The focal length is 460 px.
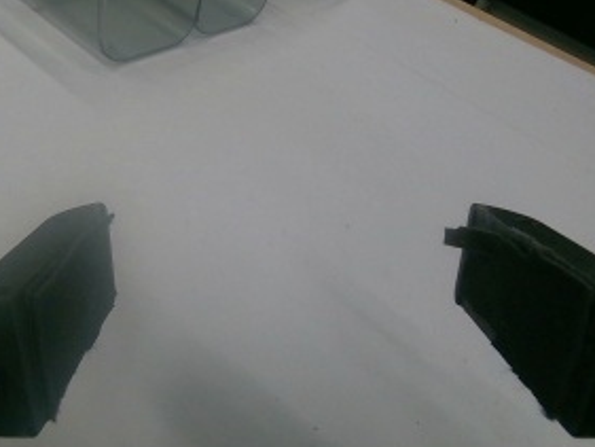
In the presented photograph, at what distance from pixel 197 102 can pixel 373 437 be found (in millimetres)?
155

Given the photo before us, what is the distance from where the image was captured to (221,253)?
6.20 inches

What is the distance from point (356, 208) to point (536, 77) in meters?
0.234

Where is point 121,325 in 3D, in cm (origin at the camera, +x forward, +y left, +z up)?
(13.0, 5.1, -3.0)

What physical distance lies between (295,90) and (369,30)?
0.112 m

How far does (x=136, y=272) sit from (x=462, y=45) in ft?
1.010

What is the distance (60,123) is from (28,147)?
18mm

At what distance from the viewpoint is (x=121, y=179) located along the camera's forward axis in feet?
0.541

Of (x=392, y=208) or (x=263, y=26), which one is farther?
(x=263, y=26)

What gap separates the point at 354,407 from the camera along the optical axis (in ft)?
0.450

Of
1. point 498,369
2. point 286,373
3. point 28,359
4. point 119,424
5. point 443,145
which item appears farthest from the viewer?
point 443,145

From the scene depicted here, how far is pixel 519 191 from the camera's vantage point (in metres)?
0.242

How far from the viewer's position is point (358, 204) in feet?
0.647

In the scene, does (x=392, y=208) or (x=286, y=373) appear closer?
(x=286, y=373)

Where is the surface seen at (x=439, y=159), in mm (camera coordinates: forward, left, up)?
(238, -70, 32)

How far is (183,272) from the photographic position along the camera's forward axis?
14.8cm

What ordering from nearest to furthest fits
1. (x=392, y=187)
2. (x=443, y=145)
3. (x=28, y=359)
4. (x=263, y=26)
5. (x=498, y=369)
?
(x=28, y=359)
(x=498, y=369)
(x=392, y=187)
(x=443, y=145)
(x=263, y=26)

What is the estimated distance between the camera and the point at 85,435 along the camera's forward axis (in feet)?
0.356

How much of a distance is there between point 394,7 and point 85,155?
287mm

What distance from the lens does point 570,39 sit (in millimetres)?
1481

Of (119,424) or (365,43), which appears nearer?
(119,424)

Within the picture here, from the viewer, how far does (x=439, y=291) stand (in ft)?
0.587

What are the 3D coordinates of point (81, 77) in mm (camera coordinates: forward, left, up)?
(196, 97, 66)
